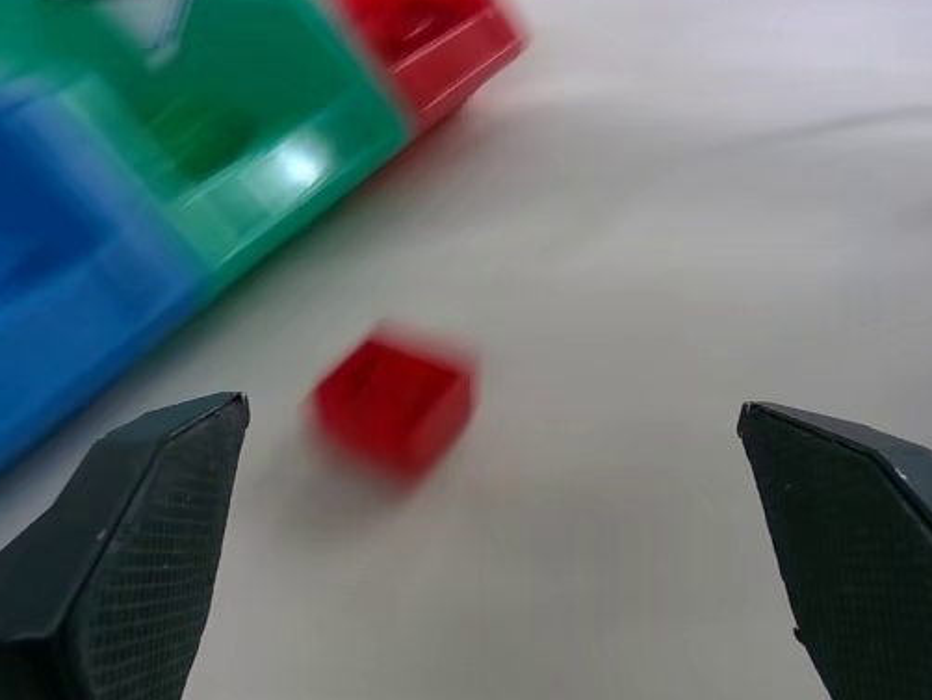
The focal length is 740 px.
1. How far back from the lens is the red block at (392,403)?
17.7 cm, roughly.
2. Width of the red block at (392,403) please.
Around 3.4 cm across.
